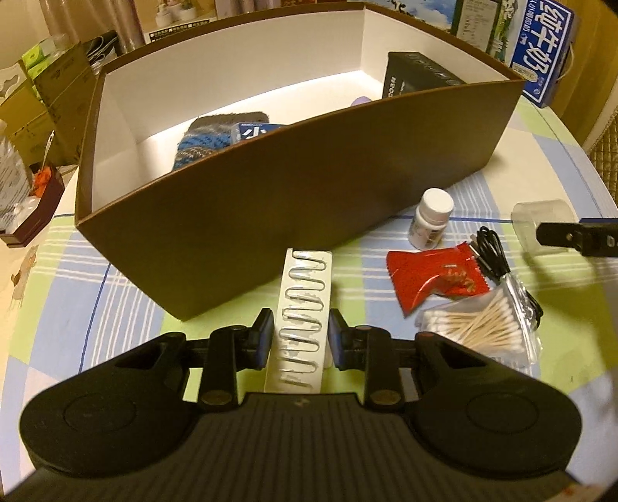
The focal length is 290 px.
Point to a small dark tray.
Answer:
(42, 207)

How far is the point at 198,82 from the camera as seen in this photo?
0.283 m

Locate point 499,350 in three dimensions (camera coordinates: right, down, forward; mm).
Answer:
(132, 71, 150)

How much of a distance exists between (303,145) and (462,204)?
0.194 metres

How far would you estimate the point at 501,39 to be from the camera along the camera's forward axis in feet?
1.143

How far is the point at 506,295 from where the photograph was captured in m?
0.172

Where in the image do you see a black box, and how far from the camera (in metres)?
[417,77], 0.238 metres

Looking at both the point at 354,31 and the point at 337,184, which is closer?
the point at 337,184

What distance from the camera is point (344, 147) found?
0.136 m

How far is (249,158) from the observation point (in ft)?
0.369

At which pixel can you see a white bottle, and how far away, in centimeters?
(431, 218), 19.2 centimeters

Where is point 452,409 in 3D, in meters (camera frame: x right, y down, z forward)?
(0.034, 0.037, 0.051)

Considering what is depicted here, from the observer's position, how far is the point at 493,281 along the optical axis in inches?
7.88

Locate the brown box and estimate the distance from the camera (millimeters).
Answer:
(270, 209), 145 millimeters

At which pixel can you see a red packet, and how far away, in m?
(429, 280), 0.175 m

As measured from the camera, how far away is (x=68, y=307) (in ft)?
0.635

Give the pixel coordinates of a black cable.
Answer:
(491, 247)

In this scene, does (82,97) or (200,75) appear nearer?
(200,75)

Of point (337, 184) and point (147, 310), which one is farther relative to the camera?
point (147, 310)

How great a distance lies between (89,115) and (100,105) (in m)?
0.043

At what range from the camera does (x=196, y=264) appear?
0.148 m

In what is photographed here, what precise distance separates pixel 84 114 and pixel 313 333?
1.220 meters

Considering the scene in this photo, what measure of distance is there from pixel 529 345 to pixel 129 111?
17.50 inches
